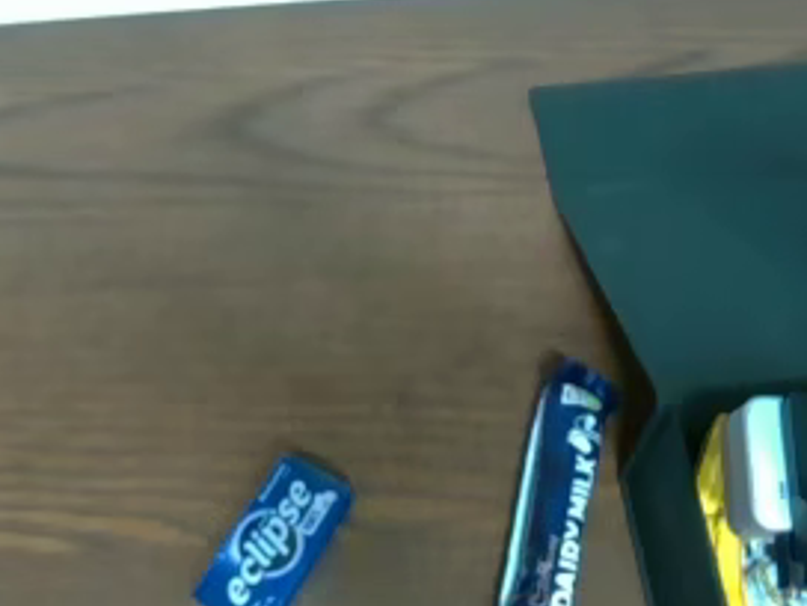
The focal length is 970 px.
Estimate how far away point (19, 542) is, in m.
0.460
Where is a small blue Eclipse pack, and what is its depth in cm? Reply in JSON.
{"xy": [271, 548], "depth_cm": 42.7}
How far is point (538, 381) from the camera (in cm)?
48.1
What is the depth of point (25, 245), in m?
0.541
